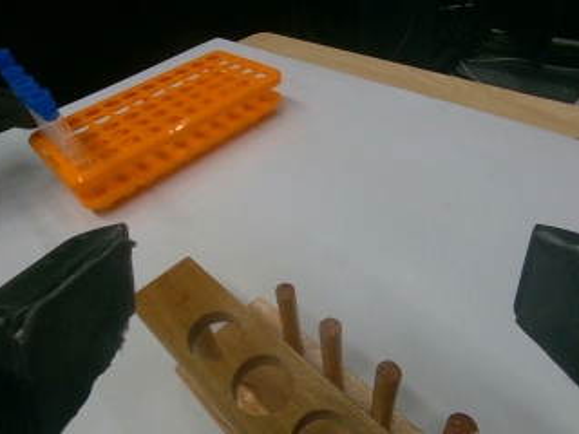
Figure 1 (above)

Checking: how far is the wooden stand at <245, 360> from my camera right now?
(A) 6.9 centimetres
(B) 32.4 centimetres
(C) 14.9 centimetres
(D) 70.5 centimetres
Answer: (C) 14.9 centimetres
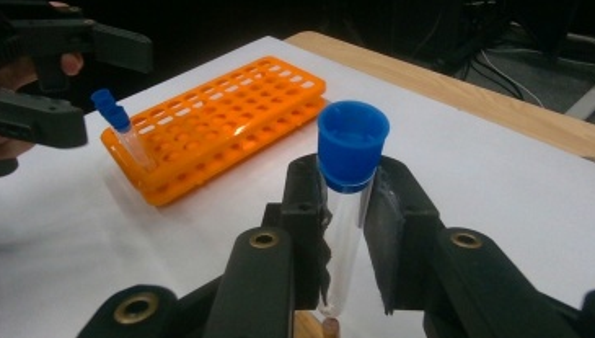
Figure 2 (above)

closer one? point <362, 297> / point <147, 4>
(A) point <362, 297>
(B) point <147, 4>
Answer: (A) point <362, 297>
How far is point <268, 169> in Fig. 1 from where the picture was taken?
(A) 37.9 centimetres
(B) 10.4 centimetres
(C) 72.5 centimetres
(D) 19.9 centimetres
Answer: (A) 37.9 centimetres
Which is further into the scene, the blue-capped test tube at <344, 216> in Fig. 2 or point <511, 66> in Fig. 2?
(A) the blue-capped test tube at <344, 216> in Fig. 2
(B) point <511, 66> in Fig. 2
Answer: (B) point <511, 66> in Fig. 2
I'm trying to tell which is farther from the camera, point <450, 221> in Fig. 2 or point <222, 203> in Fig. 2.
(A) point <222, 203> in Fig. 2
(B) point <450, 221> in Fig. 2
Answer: (A) point <222, 203> in Fig. 2
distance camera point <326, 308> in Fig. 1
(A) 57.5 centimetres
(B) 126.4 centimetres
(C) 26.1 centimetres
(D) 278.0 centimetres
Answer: (C) 26.1 centimetres
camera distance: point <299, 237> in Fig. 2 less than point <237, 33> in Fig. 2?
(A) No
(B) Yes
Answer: (B) Yes
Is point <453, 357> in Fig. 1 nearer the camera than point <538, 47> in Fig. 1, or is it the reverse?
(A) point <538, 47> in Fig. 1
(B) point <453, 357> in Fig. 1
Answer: (B) point <453, 357> in Fig. 1
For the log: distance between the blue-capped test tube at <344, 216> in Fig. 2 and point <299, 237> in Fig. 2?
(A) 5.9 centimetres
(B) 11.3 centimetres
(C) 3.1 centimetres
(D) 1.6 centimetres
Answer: (D) 1.6 centimetres
